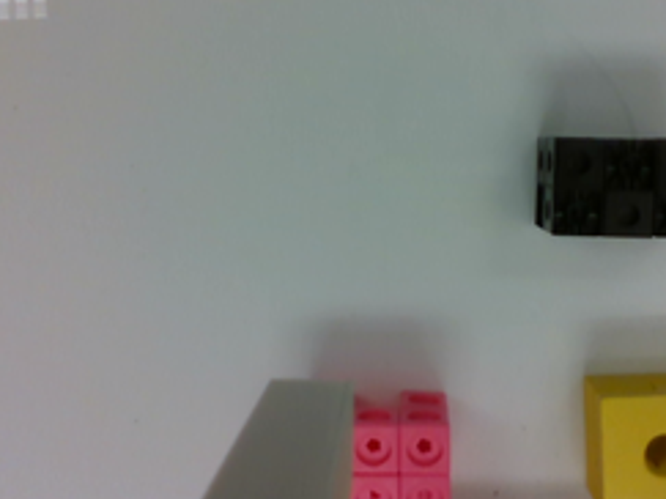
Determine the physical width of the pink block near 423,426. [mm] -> 18 millimetres.
